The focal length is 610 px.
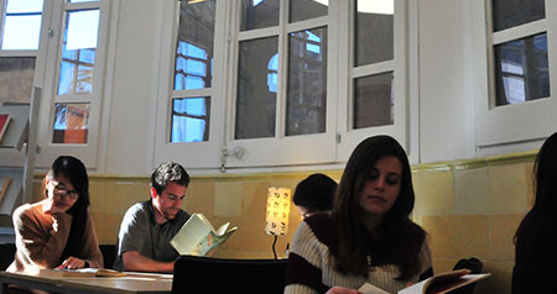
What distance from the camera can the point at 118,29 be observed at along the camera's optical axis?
14.1 feet

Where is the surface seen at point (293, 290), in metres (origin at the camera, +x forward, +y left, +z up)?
(1.64, -0.04, -0.39)

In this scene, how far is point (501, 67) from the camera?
9.21 feet

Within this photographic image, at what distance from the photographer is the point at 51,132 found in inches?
168

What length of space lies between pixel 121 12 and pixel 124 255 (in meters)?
2.03

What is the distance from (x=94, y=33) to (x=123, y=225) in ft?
6.01

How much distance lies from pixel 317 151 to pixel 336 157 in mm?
135

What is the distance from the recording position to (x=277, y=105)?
12.4 feet

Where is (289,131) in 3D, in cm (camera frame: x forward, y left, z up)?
(373, -6, 9)

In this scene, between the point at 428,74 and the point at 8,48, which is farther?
the point at 8,48

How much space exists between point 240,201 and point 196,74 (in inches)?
37.0

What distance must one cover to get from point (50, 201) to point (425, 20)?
2.09 m

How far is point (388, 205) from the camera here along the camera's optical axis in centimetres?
177

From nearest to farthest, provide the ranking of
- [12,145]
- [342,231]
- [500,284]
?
[342,231] → [500,284] → [12,145]

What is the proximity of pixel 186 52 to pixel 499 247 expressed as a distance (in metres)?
2.45

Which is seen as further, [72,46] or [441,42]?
[72,46]

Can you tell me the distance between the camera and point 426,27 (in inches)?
126

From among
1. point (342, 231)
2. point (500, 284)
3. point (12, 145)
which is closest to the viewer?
point (342, 231)

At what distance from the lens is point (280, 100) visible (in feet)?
12.4

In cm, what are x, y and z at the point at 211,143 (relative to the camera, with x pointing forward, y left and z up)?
(395, 44, 2)

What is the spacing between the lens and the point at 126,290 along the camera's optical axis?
206cm

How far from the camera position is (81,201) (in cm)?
297

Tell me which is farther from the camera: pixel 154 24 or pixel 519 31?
pixel 154 24
